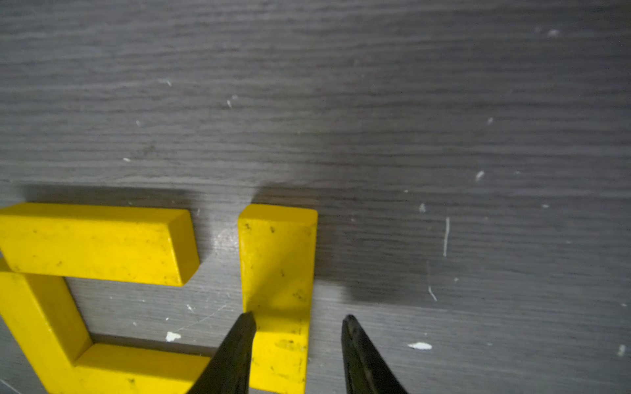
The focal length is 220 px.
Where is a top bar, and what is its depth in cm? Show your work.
Position in the image: (99, 242)
Endpoints: (97, 279), (100, 205)
Apparent size = sqrt((100 - 97)^2 + (279 - 205)^2) = 74 px
True size ≈ 3.2 cm
Depth = focal length * true size / apparent size = 220 * 3.2 / 74 = 9.5 cm
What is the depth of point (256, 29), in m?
0.071
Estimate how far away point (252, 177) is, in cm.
8.9
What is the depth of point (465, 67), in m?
0.068
